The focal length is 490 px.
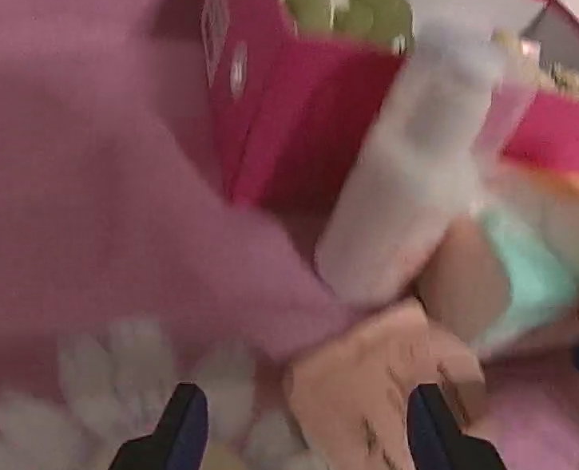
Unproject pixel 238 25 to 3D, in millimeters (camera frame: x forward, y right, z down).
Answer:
(220, -25, -101)

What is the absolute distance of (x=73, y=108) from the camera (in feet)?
0.81

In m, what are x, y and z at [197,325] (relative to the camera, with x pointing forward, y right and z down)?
(0.181, -0.035, 0.034)

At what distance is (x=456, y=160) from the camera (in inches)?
6.35

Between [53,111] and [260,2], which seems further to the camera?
[53,111]

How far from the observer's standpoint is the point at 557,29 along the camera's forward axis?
348 mm

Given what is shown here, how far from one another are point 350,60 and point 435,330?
0.11 metres

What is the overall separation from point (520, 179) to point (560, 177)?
0.134 feet

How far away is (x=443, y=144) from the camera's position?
157mm

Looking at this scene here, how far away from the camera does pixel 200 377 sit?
0.549 feet

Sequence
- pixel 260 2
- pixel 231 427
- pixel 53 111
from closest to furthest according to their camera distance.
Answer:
pixel 231 427
pixel 260 2
pixel 53 111

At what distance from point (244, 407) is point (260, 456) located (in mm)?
18

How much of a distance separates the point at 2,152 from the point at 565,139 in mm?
289

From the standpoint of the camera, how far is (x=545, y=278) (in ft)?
0.57

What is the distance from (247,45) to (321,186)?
72mm

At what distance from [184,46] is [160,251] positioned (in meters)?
0.18

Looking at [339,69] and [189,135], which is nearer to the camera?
[339,69]

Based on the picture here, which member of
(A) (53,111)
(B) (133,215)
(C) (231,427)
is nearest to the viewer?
(C) (231,427)

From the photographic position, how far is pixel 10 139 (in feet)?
0.73

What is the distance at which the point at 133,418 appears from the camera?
15.2cm

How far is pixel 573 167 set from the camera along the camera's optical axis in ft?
0.83

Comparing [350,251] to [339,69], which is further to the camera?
[350,251]

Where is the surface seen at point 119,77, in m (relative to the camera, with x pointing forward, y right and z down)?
(0.276, -0.103, -0.097)
